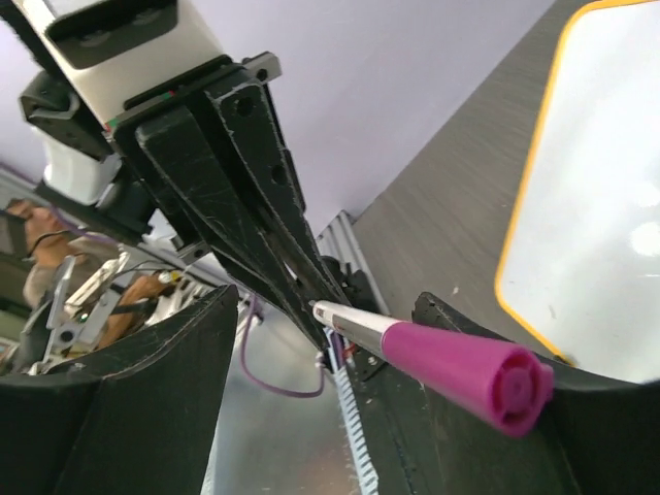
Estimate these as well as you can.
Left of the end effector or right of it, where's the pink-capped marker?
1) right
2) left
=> 1
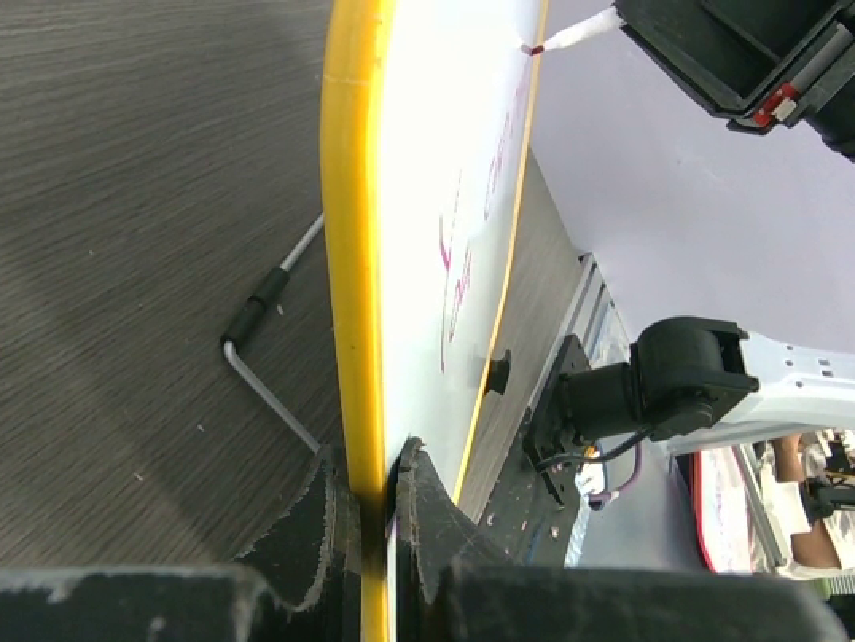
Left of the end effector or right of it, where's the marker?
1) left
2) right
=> 2
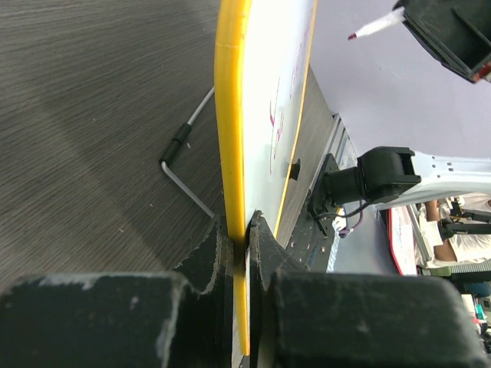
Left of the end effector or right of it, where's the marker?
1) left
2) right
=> 2
